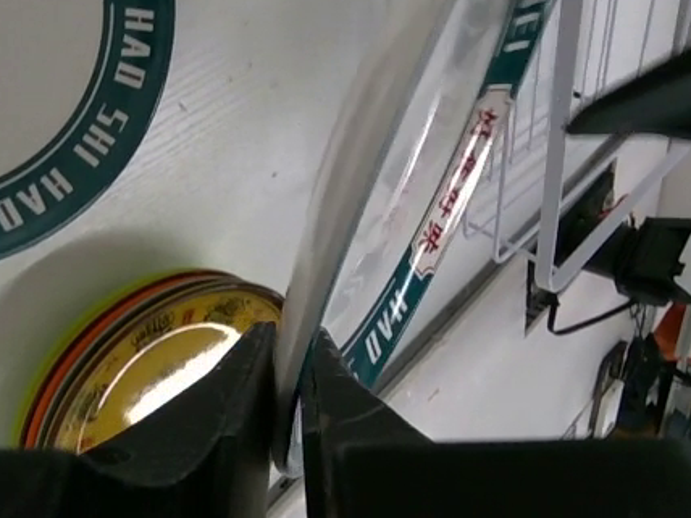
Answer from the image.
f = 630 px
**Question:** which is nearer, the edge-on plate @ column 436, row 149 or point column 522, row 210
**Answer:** edge-on plate @ column 436, row 149

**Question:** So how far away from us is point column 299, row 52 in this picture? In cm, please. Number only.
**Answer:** 32.7

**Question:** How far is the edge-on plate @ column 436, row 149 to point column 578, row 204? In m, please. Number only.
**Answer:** 0.548

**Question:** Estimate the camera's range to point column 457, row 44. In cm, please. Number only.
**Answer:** 19.8

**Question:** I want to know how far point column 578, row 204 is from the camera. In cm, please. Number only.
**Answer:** 71.7

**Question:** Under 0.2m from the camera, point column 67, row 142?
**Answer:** No

